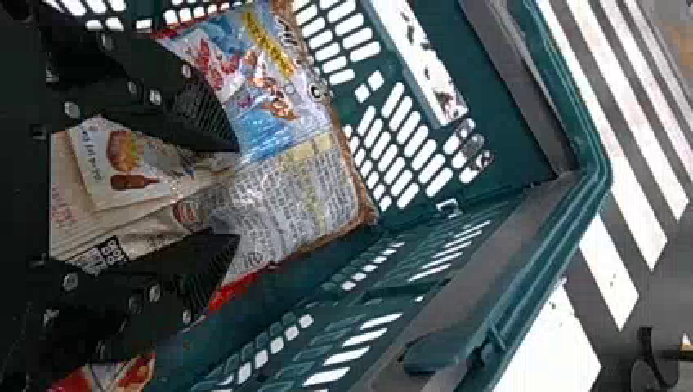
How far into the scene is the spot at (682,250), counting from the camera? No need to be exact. 2.8 m
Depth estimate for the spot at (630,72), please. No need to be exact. 3.4 m
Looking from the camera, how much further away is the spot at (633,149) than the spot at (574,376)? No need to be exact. 1.3 m
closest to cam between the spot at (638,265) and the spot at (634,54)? the spot at (638,265)
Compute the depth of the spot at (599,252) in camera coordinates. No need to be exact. 2.0 m
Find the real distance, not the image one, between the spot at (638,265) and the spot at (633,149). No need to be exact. 1.1 m
